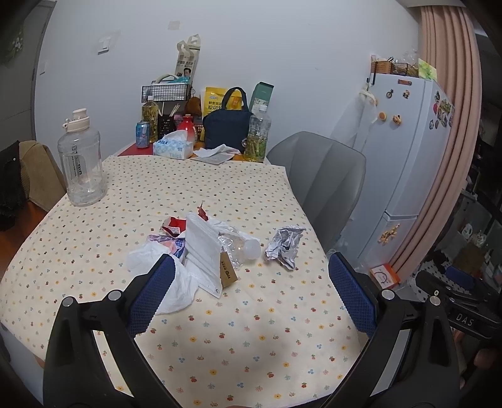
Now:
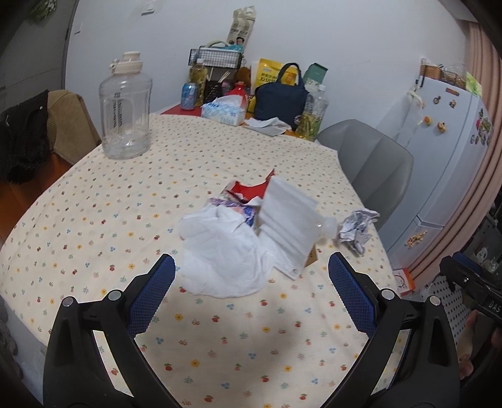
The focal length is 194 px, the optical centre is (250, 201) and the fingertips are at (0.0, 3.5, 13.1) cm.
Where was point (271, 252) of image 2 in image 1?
[197, 276]
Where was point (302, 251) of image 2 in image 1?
[215, 274]
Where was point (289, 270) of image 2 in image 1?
[213, 290]
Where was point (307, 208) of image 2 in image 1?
[209, 239]
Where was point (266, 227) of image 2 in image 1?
[190, 256]
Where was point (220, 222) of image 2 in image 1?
[151, 255]
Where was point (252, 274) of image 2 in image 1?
[175, 294]
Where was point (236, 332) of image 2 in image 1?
[169, 341]
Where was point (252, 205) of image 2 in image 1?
[181, 238]
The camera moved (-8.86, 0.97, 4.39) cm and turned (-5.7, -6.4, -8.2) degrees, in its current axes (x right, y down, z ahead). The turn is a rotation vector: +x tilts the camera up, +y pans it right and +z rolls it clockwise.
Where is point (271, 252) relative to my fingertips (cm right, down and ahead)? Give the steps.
Same point in image 1: (197, 276)
Lens distortion: too large to triangulate
Estimated depth ~ 23.8 cm
Right of the camera ~ 2.7 cm
Down from the camera ~ 6.5 cm
From the fingertips = (right, down, depth) - fingertips = (2.7, 6.5, 23.8) - (0.0, 3.5, 13.1) = (2.7, 3.0, 10.7) cm
Between the fingers? no
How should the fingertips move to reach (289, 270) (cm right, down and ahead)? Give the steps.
Same point in image 1: (213, 290)
Lens distortion: too large to triangulate
Estimated depth ~ 22.7 cm
Right of the camera ~ 4.8 cm
Down from the camera ~ 8.6 cm
From the fingertips = (right, down, depth) - fingertips = (4.8, 8.6, 22.7) - (0.0, 3.5, 13.1) = (4.8, 5.1, 9.6) cm
Between the fingers? no
